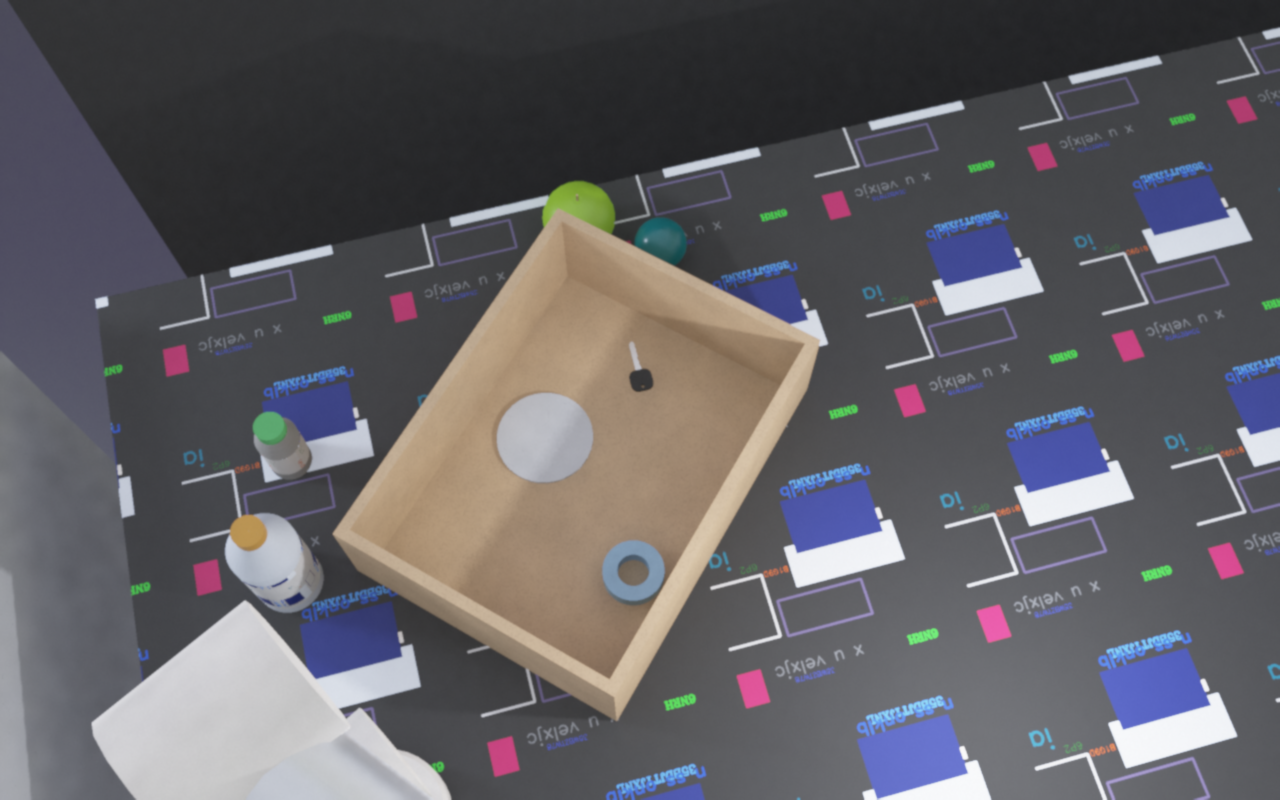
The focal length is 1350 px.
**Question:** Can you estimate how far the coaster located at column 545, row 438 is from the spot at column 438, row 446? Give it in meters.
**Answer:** 0.11

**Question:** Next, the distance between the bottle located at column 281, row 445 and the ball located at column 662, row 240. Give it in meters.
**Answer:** 0.45

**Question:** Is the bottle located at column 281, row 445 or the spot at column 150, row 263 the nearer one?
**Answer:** bottle located at column 281, row 445

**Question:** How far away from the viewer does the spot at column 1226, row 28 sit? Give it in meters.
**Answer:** 2.17

